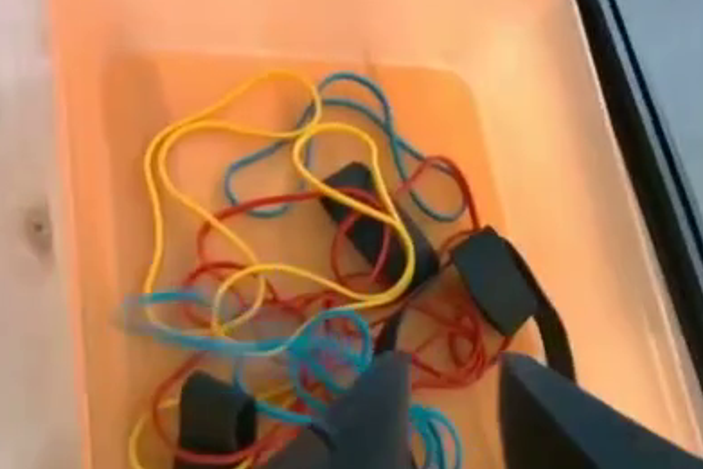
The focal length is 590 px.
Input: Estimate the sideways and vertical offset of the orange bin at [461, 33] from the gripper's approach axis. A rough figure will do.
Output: right 0.01 m, then up 0.07 m
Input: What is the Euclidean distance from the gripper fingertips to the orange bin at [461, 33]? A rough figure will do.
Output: 0.20 m
